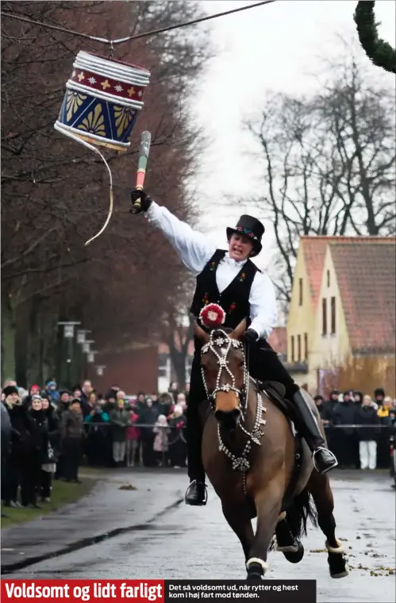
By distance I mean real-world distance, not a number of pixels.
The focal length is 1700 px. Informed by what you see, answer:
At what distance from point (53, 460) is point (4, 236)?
568 centimetres

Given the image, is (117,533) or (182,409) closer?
(117,533)

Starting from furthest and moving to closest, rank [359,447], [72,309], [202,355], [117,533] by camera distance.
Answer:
[72,309] > [359,447] > [117,533] > [202,355]

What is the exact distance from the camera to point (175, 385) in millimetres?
53375

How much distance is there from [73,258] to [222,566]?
2141 cm

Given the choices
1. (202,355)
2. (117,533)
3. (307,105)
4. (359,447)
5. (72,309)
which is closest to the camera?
(202,355)

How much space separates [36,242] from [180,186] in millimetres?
5672

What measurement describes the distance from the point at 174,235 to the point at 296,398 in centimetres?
171

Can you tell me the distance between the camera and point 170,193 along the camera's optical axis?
36812 millimetres

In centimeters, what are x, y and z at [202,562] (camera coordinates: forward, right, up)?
(1773, 5, -272)

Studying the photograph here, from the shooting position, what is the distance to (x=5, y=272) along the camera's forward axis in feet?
112

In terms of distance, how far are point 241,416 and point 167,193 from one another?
24420 millimetres

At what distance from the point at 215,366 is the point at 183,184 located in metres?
27.5

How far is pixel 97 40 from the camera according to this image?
12180 mm

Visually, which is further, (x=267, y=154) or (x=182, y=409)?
(x=267, y=154)

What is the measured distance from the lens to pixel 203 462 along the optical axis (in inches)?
474

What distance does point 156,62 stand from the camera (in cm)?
3775

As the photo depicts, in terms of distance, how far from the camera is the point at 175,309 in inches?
2331

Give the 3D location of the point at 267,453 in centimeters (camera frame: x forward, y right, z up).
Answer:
(1183, 48, -106)

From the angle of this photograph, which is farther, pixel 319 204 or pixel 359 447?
pixel 319 204

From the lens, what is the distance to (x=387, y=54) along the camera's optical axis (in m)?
7.45

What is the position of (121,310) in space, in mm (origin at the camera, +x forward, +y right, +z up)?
(55438, -2505, -297)

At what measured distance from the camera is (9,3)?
17.7 m
